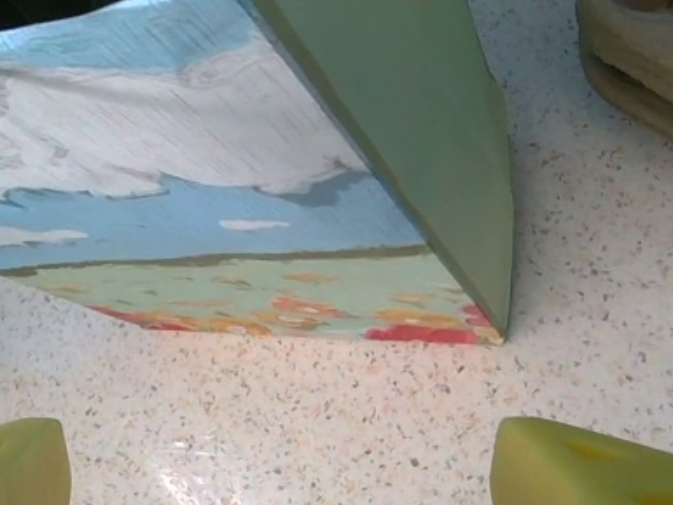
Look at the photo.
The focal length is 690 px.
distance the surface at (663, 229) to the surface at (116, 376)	30 cm.
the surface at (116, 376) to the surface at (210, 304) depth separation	9 cm.
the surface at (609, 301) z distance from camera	32 cm.
